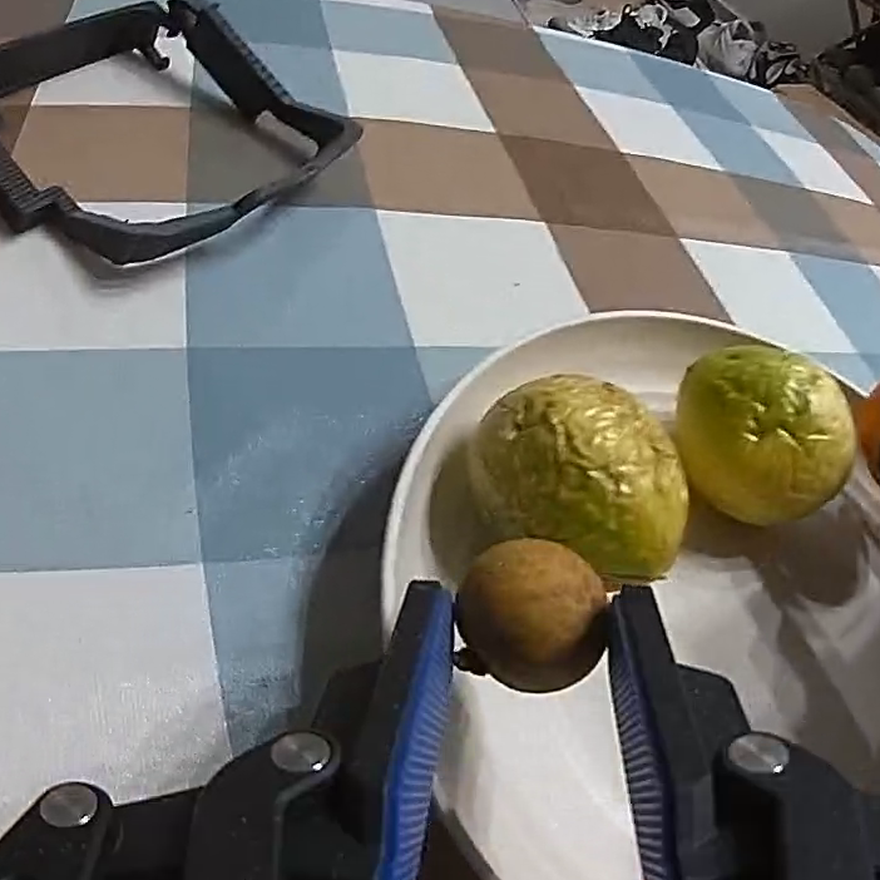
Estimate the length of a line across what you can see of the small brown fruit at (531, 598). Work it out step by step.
Physical size ~ 2.6 cm
Endpoints: (522, 692), (538, 539)
Size in the image = sqrt((538 - 522)**2 + (692 - 539)**2) = 154 px
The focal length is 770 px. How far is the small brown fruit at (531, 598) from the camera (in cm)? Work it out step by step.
Depth = focal length * physical size / size in the image = 770 * 2.6 / 154 = 13.0 cm
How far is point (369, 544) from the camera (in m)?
0.175
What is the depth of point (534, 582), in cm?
12.3
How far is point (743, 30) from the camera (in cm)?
181.6
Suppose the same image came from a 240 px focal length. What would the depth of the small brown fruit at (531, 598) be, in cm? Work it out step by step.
Depth = focal length * physical size / size in the image = 240 * 2.6 / 154 = 4.1 cm
